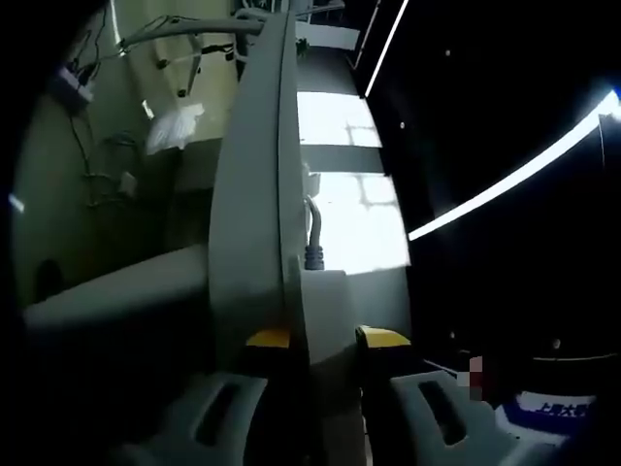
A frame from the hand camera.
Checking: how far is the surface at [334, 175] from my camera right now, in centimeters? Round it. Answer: The camera is 343cm from the surface at [334, 175].
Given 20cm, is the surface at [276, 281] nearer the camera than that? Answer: yes
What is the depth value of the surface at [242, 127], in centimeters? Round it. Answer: Its depth is about 19cm.
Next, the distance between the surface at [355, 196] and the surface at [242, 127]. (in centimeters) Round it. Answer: About 330cm apart.
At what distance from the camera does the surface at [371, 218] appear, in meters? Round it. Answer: The camera is 3.34m from the surface at [371, 218].
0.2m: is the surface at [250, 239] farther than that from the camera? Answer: no
